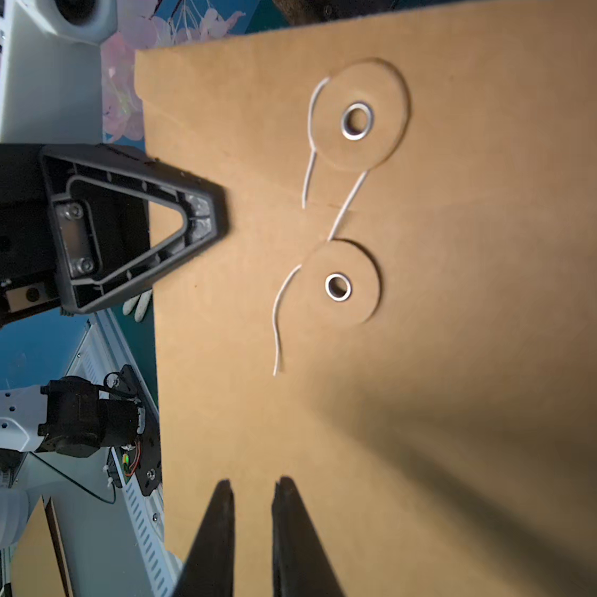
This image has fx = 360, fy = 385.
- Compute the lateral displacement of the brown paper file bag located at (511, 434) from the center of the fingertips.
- Estimate: 0.063 metres right.
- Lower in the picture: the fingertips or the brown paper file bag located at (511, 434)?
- In the picture, the fingertips appear lower than the brown paper file bag located at (511, 434).
